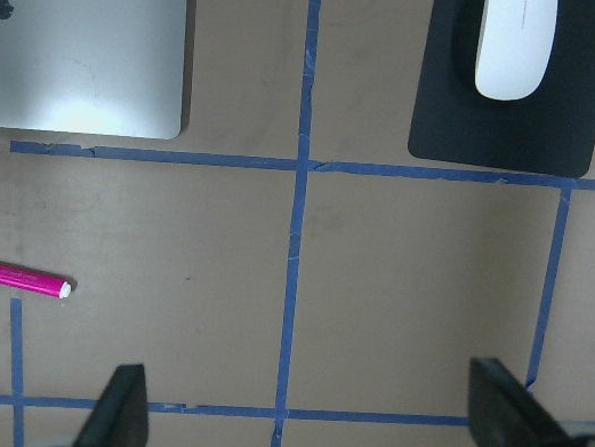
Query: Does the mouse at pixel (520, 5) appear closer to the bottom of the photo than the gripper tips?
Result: No
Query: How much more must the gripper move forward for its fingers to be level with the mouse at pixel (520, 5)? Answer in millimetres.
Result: 279 mm
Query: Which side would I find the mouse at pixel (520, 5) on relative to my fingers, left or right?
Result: Right
